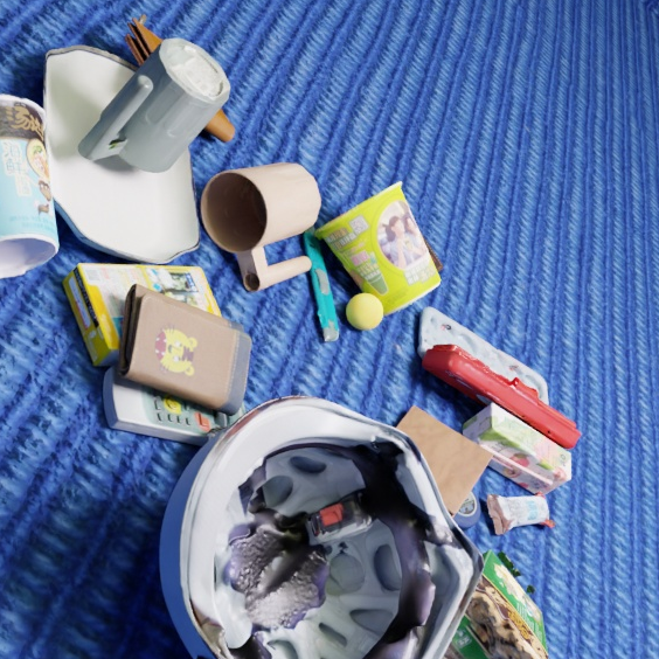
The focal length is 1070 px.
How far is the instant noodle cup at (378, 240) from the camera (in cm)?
119.4
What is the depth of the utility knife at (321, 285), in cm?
116.8
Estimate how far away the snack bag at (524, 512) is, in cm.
116.0
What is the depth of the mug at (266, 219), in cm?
111.1
